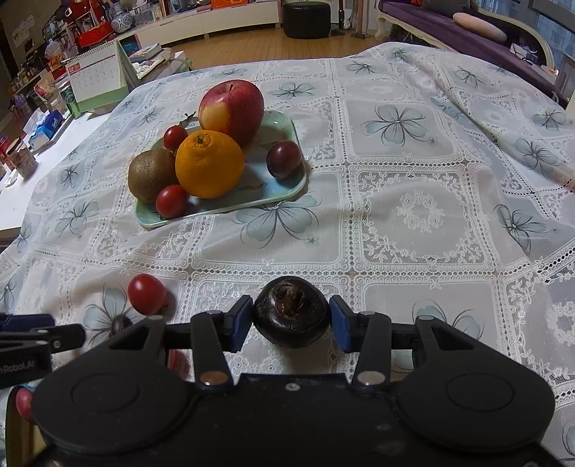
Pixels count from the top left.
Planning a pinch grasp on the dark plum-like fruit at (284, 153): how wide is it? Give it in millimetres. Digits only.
38
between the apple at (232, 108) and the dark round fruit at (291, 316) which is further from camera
apple
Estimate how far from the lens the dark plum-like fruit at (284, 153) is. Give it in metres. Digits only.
0.251
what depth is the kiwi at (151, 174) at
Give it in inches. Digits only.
9.6
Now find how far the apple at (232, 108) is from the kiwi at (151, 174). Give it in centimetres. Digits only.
10.7
